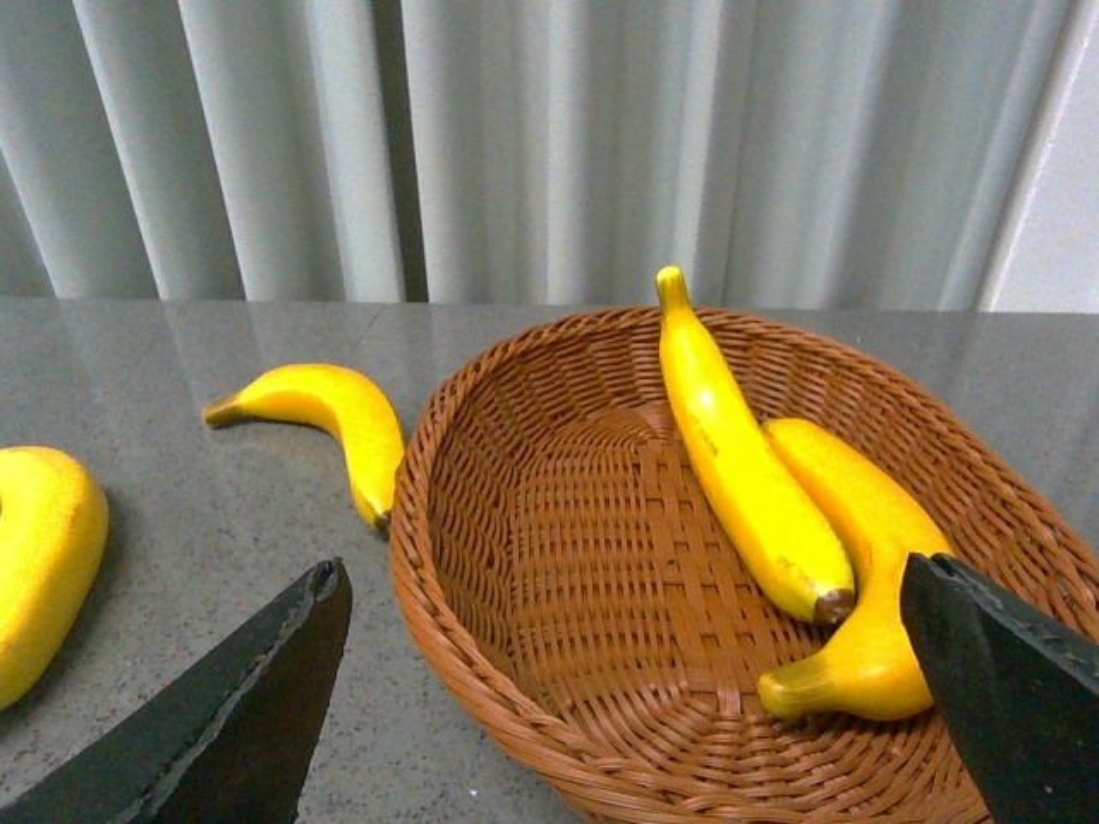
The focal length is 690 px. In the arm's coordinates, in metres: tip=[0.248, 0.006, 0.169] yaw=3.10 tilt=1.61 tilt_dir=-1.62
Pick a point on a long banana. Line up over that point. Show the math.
Long banana: at (739, 464)
Where the gripper would land: below the image
Offset right in the image ≈ 0.079 m
Offset up in the image ≈ 0.197 m
Image right, in the arm's axes = (cos(yaw), sin(yaw)) = (cos(3.10), sin(3.10)) = (-0.999, 0.042)
Image up, in the arm's axes = (-sin(yaw), cos(yaw)) = (-0.042, -0.999)
Move = offset right × image right + offset up × image up = 0.079 × (-0.999, 0.042) + 0.197 × (-0.042, -0.999) = (-0.087, -0.193) m
Goal = tip + move = (0.248, 0.006) + (-0.087, -0.193) = (0.161, -0.187) m
Length of the move = √((-0.087)² + (-0.193)²) = 0.212 m
Lined up before the move (within 0.02 m)? 0.212 ≥ 0.02, so no
